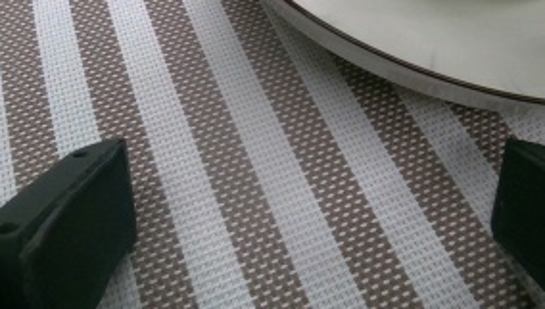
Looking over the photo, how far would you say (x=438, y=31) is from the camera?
127mm

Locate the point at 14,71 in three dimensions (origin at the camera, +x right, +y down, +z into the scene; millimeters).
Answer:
(-76, -24, 120)

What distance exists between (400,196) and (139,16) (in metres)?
0.10

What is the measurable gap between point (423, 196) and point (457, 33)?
0.186 feet

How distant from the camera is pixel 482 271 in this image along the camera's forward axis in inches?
3.80

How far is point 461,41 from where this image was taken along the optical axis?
0.12 metres

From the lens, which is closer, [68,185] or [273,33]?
[68,185]

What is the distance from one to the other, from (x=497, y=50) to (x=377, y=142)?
0.05 metres

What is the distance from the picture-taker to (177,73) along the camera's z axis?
0.12 meters

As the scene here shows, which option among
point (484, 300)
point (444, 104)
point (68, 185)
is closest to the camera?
point (68, 185)

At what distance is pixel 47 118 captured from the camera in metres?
0.11

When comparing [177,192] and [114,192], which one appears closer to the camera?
[114,192]

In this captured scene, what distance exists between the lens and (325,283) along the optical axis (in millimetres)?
96

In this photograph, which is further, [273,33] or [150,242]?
[273,33]

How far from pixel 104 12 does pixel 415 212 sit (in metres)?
0.11

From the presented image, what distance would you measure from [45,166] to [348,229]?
0.257 feet

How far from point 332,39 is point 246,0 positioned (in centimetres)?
5.4

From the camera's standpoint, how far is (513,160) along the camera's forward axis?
0.08 metres

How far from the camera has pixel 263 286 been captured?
9.5 cm

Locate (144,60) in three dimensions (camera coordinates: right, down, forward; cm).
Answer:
(-3.8, -2.8, 12.2)

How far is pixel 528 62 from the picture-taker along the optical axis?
0.12m

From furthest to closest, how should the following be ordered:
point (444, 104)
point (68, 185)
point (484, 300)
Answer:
point (444, 104), point (484, 300), point (68, 185)

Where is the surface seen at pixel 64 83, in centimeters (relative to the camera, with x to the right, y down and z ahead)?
(-6.0, -2.0, 11.8)
